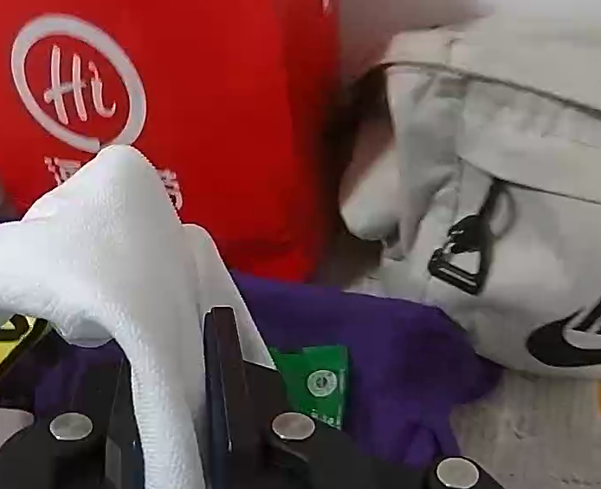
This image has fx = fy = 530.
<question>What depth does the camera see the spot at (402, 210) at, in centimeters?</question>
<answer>28.8</answer>
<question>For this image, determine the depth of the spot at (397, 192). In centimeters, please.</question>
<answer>28.7</answer>
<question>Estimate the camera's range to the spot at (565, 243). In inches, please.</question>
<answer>9.3</answer>
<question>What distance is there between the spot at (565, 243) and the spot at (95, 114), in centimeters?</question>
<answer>24.8</answer>
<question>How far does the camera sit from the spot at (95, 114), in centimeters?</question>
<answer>26.2</answer>
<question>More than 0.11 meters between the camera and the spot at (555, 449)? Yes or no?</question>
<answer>yes</answer>
